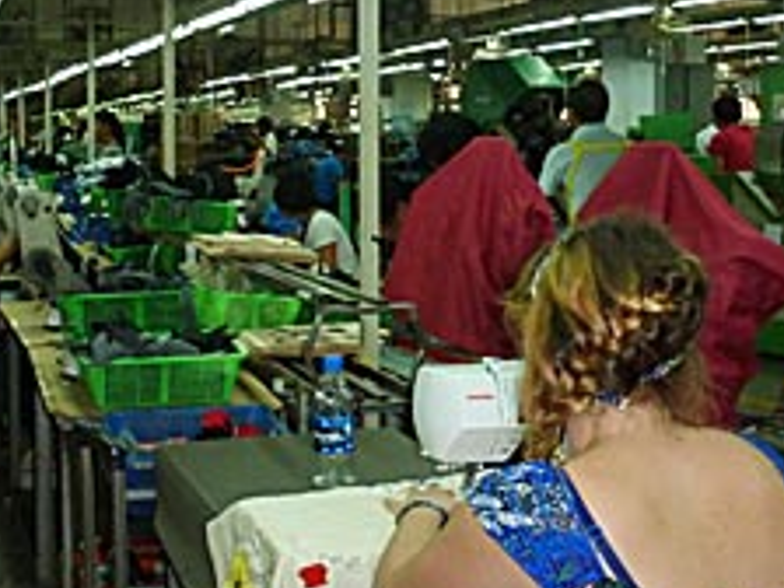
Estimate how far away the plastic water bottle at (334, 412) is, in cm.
347.7
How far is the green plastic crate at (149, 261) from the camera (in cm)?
771.3
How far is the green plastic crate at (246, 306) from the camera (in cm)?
535.9
